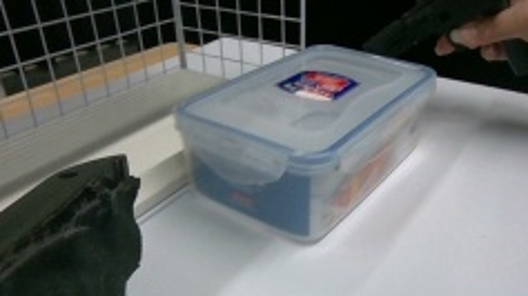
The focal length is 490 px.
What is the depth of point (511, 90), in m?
0.591
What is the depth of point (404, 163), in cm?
40.4
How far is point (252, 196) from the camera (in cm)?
31.8
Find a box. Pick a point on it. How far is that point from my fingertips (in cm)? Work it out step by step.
Where the fingertips would meet: at (361, 192), depth ≈ 11.4 cm
Box: at (306, 116), depth ≈ 31.8 cm
Forward = object depth − fingertip depth = 31.8 − 11.4 = 20.4 cm
Right of the fingertips ≈ -1.9 cm
Down from the fingertips ≈ -3.6 cm
Distance = √(forward² + right² + down²) = √(20.4² + (-1.9)² + (-3.6)²) = 20.8 cm
